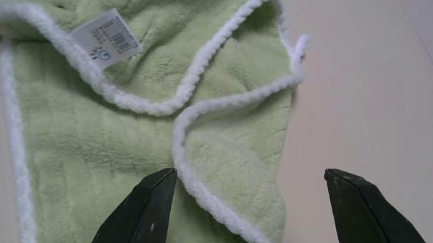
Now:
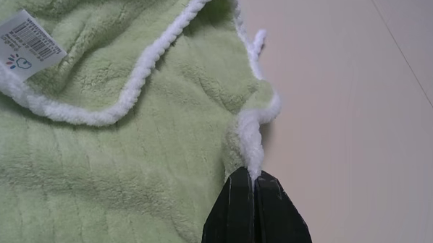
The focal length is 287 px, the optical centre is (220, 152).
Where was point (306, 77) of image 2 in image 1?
[339, 83]
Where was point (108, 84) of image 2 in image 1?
[167, 78]
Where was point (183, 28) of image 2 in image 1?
[232, 31]
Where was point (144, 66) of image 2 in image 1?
[199, 64]
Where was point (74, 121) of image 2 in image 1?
[137, 110]
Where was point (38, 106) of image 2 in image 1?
[109, 94]
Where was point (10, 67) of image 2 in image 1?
[92, 58]
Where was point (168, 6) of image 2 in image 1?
[219, 11]
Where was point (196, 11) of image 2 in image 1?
[245, 16]
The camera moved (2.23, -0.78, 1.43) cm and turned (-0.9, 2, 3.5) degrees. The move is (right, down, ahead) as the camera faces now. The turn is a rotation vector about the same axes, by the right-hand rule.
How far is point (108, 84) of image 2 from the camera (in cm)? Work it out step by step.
Match in image 1: (167, 78)
Lens distortion: small
Without the rotation = (167, 78) rotated by (0.9, -2, -3.5) degrees = (152, 76)
Disparity in x = 152 − 108 = 44 px
Pixels from centre = 152 − 220 = -68 px
Depth = (focal length × move right − pixels from centre × move ahead) ÷ disparity = (287 × 2.23 − (-68) × 1.43) ÷ 44 = (640.01 − (-97.24)) ÷ 44 = 737.25 ÷ 44 = 16.8 cm
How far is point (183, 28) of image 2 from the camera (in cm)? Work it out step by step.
Match in image 1: (232, 31)
Lens distortion: small
Without the rotation = (232, 31) rotated by (0.9, -2, -3.5) degrees = (214, 26)
Disparity in x = 214 − 183 = 31 px
Pixels from centre = 214 − 220 = -6 px
Depth = (focal length × move right − pixels from centre × move ahead) ÷ disparity = (287 × 2.23 − (-6) × 1.43) ÷ 31 = (640.01 − (-8.58)) ÷ 31 = 648.59 ÷ 31 = 20.9 cm
